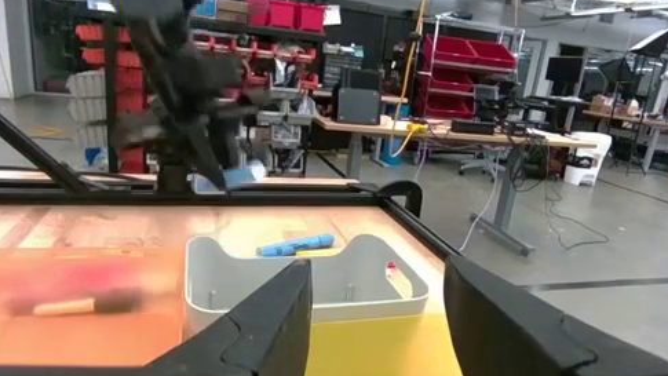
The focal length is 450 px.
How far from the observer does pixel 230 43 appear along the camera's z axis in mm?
2247

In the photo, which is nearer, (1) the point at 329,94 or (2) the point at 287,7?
(2) the point at 287,7

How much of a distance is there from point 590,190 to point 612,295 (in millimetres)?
2472

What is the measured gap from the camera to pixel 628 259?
9.699ft

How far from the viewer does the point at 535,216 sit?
3633 mm

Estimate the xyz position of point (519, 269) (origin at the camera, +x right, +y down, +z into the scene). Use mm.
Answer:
(1113, 487, 2659)

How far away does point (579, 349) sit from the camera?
0.202 ft

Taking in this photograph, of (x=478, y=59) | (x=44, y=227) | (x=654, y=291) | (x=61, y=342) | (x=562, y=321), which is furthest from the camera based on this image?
(x=478, y=59)

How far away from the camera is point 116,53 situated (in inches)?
94.84

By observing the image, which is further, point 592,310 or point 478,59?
point 478,59

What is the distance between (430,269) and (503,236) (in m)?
2.651

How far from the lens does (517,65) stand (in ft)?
16.732

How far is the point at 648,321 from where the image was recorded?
7.253ft

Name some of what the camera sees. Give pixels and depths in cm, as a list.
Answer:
- grey tray (354, 281): 47.2 cm
- blue marker (295, 244): 59.9 cm

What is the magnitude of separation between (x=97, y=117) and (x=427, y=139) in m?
1.914

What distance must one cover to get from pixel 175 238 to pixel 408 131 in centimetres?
201.7

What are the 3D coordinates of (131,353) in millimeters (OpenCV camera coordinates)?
(-169, 138, 365)

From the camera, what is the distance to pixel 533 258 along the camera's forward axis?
2836mm
